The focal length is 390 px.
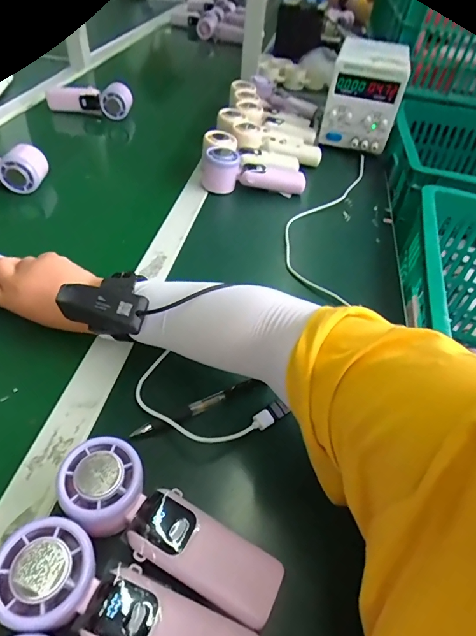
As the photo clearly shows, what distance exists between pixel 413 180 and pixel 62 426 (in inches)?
25.85

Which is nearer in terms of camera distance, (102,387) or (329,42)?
(102,387)

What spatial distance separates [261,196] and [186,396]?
0.42 meters

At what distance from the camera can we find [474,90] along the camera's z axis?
3.276ft

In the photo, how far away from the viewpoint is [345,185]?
0.69m

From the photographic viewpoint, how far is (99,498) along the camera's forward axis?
259mm

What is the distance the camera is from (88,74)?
1.03 metres

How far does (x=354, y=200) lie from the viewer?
0.66 metres

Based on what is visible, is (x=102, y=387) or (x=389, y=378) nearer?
(x=389, y=378)

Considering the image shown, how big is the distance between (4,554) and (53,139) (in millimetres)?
892

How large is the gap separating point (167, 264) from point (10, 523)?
0.32 metres

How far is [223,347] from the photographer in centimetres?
33.6

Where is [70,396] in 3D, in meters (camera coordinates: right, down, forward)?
(-0.157, 0.073, 0.367)

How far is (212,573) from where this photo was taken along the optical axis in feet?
0.85

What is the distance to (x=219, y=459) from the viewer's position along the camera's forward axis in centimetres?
35.4

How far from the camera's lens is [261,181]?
2.094ft

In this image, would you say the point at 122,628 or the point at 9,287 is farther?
the point at 9,287

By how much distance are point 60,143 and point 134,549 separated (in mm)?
891

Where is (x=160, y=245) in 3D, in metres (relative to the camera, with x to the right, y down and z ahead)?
(-0.107, -0.100, 0.534)

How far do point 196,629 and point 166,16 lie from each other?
5.976ft

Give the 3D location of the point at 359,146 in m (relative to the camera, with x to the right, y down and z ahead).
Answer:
(0.245, -0.345, 0.786)

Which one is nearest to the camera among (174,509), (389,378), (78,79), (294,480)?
(389,378)

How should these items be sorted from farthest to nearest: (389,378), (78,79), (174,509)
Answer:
(78,79) → (174,509) → (389,378)
